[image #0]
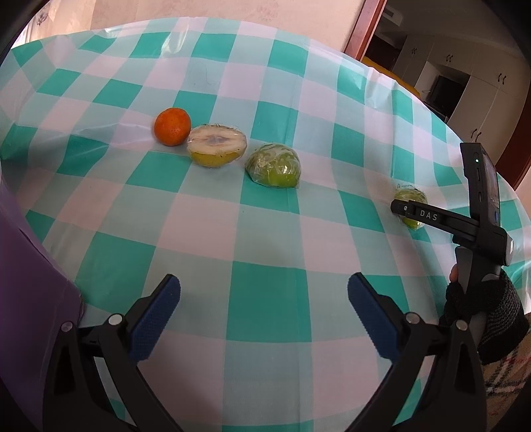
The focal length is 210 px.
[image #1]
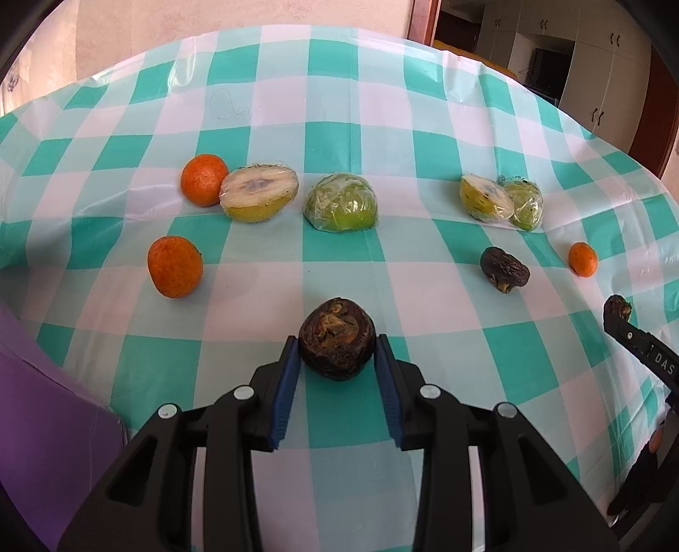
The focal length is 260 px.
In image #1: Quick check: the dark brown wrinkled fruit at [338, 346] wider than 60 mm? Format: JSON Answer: {"result": false}
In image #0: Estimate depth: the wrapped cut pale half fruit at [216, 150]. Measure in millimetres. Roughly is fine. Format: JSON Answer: {"result_mm": 178}
